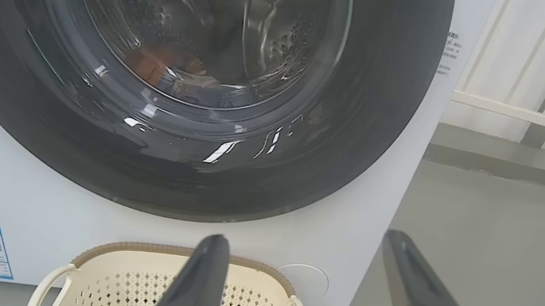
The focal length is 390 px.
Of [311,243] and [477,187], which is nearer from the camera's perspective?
[311,243]

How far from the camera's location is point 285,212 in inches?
18.16

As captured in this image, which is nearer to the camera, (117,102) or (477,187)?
(117,102)

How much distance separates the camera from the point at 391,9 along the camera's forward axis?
0.358m

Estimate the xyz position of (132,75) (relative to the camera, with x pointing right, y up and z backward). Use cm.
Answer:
(-15.4, 8.6, -45.7)

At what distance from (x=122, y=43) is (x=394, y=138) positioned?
0.312 m

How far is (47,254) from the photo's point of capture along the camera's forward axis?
52.8cm

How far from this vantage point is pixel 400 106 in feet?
1.288

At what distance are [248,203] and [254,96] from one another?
12.4 cm

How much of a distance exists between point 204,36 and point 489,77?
1.186 meters

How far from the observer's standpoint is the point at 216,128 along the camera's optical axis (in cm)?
46.7

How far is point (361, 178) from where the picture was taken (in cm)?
48.2

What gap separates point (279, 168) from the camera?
0.434 metres

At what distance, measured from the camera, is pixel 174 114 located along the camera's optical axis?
465 mm

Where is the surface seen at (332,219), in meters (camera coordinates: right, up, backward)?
(0.082, -0.091, -0.513)

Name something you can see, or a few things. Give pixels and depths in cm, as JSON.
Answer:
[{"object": "door", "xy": [395, 56], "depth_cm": 37.1}]

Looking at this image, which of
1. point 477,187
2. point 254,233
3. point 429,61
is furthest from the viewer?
point 477,187

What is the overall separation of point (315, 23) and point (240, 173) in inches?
7.08
